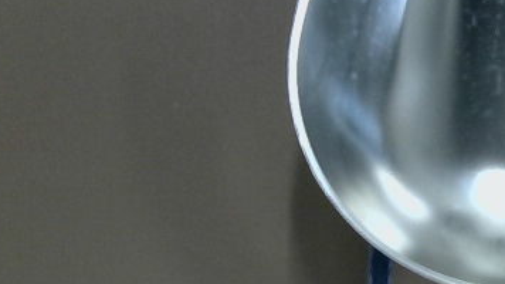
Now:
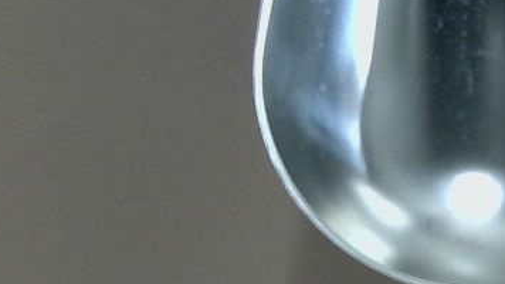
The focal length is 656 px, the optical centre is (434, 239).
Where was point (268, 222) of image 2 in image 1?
[105, 139]
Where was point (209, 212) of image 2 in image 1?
[23, 125]
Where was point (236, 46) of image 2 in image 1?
out of view
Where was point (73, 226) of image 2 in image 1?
out of view
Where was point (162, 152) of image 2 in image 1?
out of view
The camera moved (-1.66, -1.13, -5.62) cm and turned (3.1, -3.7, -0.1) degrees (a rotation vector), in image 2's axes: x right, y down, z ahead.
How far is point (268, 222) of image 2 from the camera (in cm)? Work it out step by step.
Match in image 1: (105, 139)
Lens distortion: small
Corrected for the turn = (105, 139) rotated by (-3.1, 3.7, 0.1) degrees = (159, 177)
Disparity in x = 159 − 268 = -109 px
Pixels from centre = 159 − 434 = -275 px
Depth = (focal length × move right − pixels from centre × move ahead) ÷ disparity = (656 × (-1.66) − (-275) × (-5.62)) ÷ (-109) = (-1088.96 − 1545.5) ÷ (-109) = -2634.46 ÷ (-109) = 24.2 cm
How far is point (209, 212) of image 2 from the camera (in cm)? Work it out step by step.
Match in image 1: (23, 125)
Lens distortion: small
Corrected for the turn = (23, 125) rotated by (-3.1, 3.7, 0.1) degrees = (83, 164)
Disparity in x = 83 − 209 = -126 px
Pixels from centre = 83 − 434 = -351 px
Depth = (focal length × move right − pixels from centre × move ahead) ÷ disparity = (656 × (-1.66) − (-351) × (-5.62)) ÷ (-126) = (-1088.96 − 1972.62) ÷ (-126) = -3061.58 ÷ (-126) = 24.3 cm
